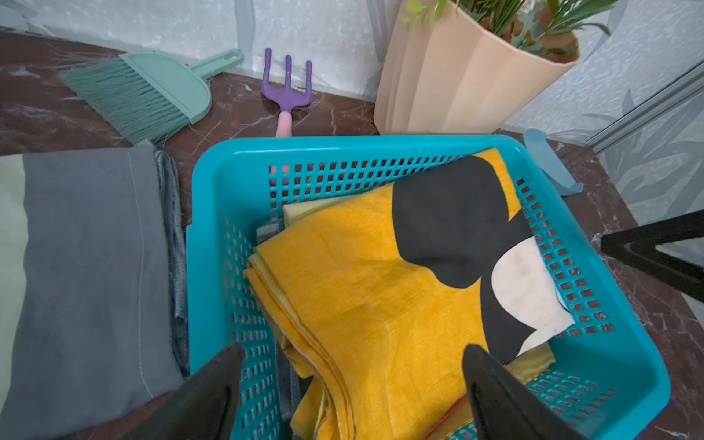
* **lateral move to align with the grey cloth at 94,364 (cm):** 18.0 to the left
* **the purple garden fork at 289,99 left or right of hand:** left
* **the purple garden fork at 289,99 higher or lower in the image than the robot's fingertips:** higher
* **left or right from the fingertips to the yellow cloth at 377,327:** right
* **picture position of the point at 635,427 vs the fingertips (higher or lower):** lower
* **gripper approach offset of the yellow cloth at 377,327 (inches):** 2.6
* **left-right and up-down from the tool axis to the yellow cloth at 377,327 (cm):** 2.0 to the right, 6.3 down
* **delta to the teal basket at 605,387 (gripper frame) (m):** 0.215 to the right, 0.125 down, 0.062 forward
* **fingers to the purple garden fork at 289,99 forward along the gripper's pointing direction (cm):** 32.2
